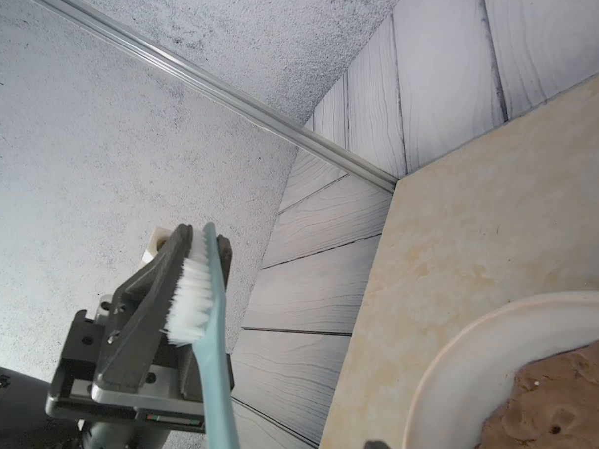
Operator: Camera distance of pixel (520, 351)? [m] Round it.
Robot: around 0.26 m
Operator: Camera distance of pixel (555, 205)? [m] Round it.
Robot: around 0.45 m
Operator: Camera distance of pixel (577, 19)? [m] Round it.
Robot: around 0.46 m
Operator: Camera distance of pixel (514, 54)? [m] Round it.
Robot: around 0.52 m
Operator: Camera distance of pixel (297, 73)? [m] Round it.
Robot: around 0.81 m
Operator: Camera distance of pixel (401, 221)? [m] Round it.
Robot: around 0.70 m
